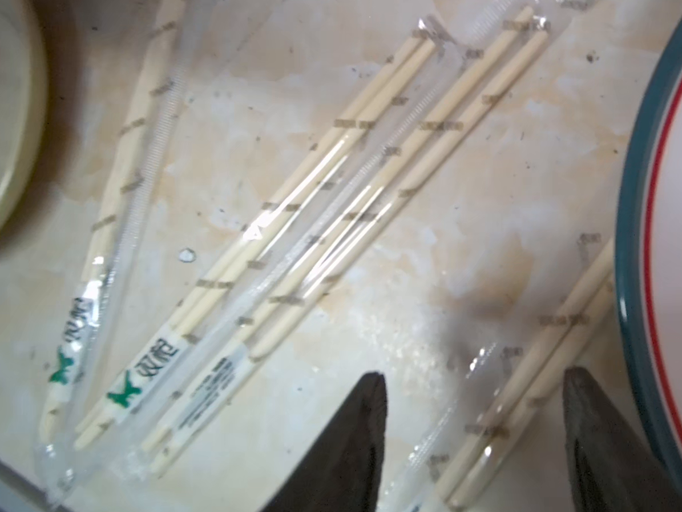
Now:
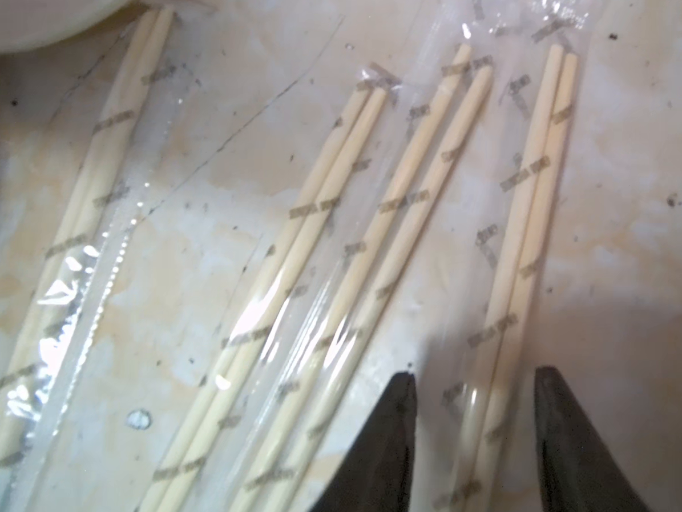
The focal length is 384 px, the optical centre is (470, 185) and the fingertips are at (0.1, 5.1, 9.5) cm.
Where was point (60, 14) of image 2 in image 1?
out of view
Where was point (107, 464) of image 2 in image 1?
[166, 289]
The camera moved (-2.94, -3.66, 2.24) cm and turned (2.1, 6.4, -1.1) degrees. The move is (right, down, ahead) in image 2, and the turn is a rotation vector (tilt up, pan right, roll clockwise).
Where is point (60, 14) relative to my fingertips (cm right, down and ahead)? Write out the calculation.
Same point in image 1: out of view, so can't triangulate
Depth by eye ≈ 12.2 cm
Right of the camera ≈ -13.1 cm
Down from the camera ≈ -5.1 cm
Offset = (right, down, depth) − fingertips = (-13.1, -5.1, 12.2) − (0.1, 5.1, 9.5) = (-13.2, -10.2, 2.7) cm
Between the fingers? no
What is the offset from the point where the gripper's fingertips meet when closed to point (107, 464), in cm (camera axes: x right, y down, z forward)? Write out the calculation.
Same point in image 1: (166, 289)
Lens distortion: small
Corrected for the turn = (166, 289) rotated by (-2.1, -6.4, 1.1) degrees = (83, 309)
Disparity in y = 309 − 464 = -155 px
Pixels from centre = 309 − 185 = 124 px
Depth = (focal length × move down − pixels from centre × move ahead) / disparity = (384 × (-3.66) − 124 × 2.24) / (-155) = (-1405.44 − 277.76) / (-155) = -1683.2 / (-155) = 10.9 cm
Right of the camera ≈ -10.4 cm
Down from the camera ≈ 7.4 cm
Offset = (right, down, depth) − fingertips = (-10.4, 7.4, 10.9) − (0.1, 5.1, 9.5) = (-10.5, 2.3, 1.4) cm
Between the fingers? no
